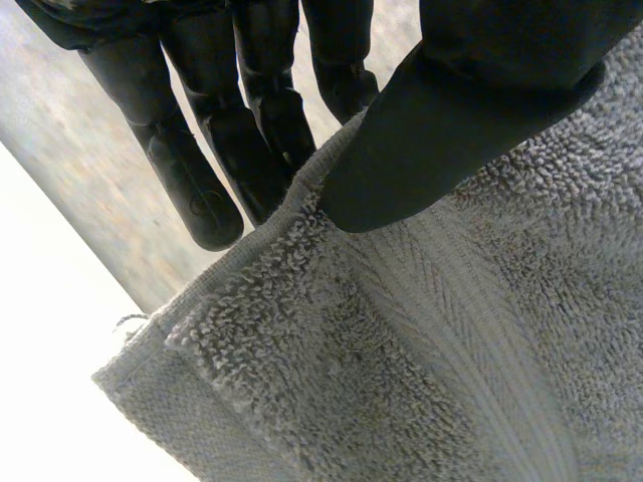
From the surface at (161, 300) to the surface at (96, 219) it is 18.3 centimetres.
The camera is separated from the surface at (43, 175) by 67.9 centimetres.
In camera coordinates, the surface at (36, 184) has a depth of 68.4 centimetres.
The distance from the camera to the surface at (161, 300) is 72.2 centimetres.
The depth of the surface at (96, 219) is 69.7 centimetres.
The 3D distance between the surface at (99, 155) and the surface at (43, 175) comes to 10.2 centimetres.
